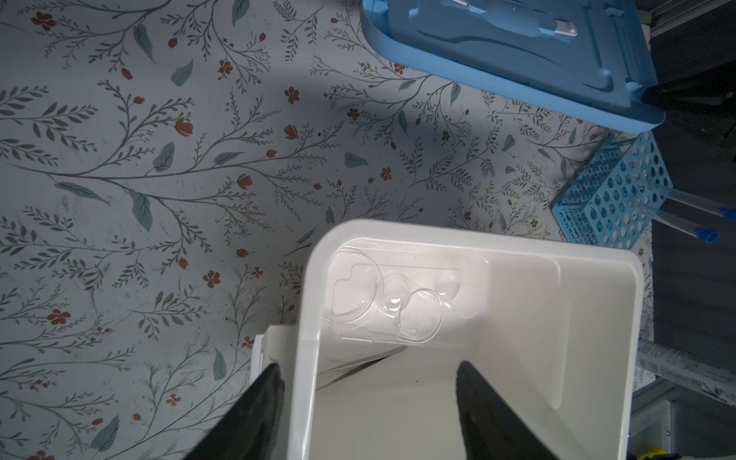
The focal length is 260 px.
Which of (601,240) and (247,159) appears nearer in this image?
(247,159)

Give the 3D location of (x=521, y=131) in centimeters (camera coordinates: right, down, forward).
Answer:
(24.8, -14.9, 41.6)

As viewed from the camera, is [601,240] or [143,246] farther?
[601,240]

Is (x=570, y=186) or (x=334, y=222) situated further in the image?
(x=570, y=186)

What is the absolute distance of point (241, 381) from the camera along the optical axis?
0.971 feet

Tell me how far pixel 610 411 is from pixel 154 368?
0.467m

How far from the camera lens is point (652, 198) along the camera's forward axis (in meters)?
0.448

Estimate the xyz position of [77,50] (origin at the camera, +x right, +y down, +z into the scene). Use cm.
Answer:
(-26.8, -15.5, 23.8)

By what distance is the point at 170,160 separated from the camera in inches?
10.42

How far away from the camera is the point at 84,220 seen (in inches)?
9.62

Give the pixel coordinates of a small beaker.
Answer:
[420, 314]

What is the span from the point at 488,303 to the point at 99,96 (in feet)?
1.709

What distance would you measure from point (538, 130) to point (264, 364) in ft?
1.630

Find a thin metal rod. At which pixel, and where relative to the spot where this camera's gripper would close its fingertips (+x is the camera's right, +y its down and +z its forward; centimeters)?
(362, 360), offset (-0.7, 11.1, 24.8)

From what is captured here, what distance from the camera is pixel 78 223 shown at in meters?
0.243

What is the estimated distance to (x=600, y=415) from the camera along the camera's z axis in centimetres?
26.5

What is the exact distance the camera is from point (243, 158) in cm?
28.7

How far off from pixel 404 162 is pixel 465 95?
0.138 metres

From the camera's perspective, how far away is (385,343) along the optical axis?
353mm
